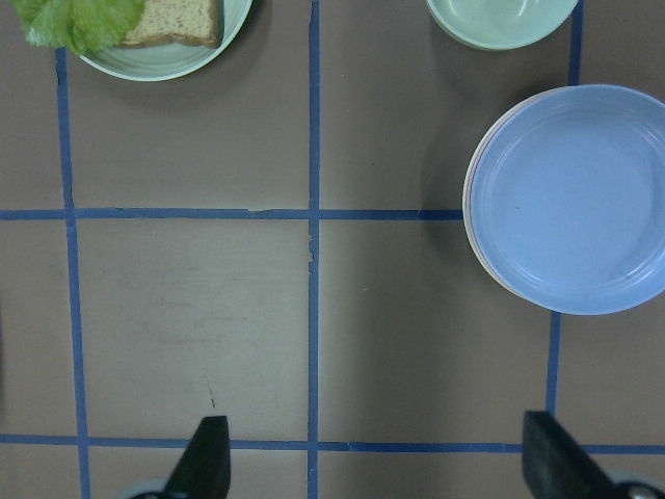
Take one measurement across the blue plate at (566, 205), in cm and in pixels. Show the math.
True size ≈ 20.1 cm
Edge pixels: (566, 87), (566, 312)
Apparent size = 312 − 87 = 225 px
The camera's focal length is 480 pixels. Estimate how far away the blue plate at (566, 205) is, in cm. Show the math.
Depth = focal length × true size / apparent size = 480 × 20.1 / 225 = 42.9 cm
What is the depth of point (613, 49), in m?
0.45
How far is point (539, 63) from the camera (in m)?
0.45
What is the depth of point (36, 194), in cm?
47.8
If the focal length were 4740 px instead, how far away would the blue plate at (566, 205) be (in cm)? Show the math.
Depth = focal length × true size / apparent size = 4740 × 20.1 / 225 = 423.4 cm
